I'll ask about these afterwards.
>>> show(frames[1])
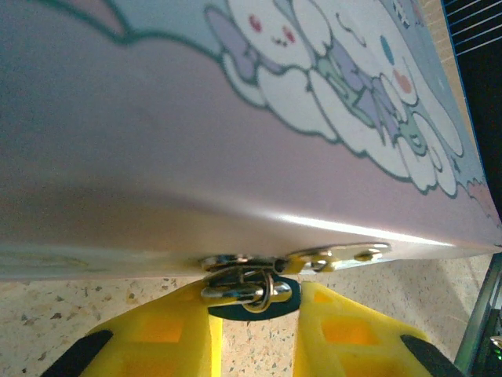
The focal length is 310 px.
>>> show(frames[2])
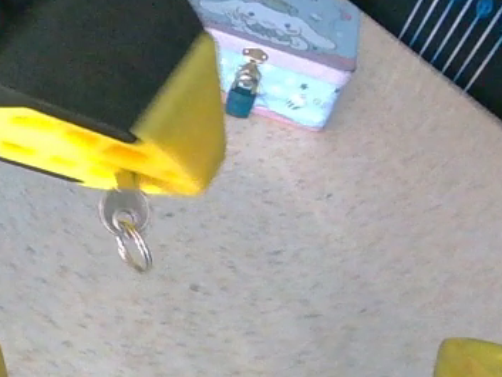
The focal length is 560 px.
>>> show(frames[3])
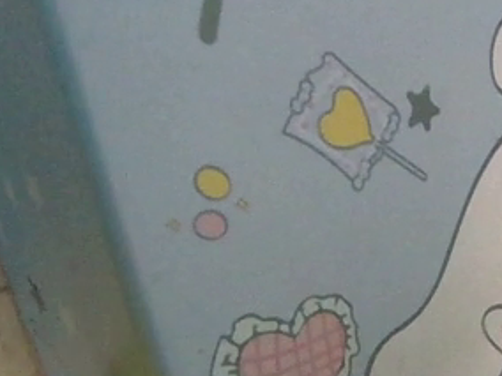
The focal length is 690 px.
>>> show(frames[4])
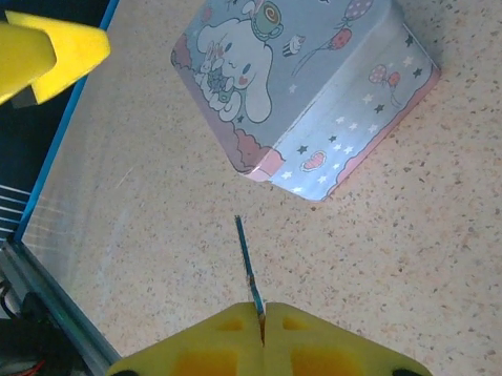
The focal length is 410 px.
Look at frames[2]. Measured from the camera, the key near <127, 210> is 141 millimetres away.
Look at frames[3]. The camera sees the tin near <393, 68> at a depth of 81 millimetres.
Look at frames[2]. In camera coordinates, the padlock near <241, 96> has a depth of 505 millimetres.
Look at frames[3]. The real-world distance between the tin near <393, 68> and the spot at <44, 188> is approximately 43 millimetres.
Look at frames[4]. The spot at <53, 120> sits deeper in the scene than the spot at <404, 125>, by 502 millimetres.
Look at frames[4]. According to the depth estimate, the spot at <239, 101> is 263 millimetres from the camera.
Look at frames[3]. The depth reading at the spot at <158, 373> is 73 millimetres.
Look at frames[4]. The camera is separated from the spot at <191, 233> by 381 millimetres.
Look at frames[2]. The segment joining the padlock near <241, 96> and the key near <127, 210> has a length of 375 millimetres.
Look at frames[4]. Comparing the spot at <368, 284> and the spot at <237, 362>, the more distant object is the spot at <368, 284>.
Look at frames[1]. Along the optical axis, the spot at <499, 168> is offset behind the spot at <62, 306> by 462 millimetres.
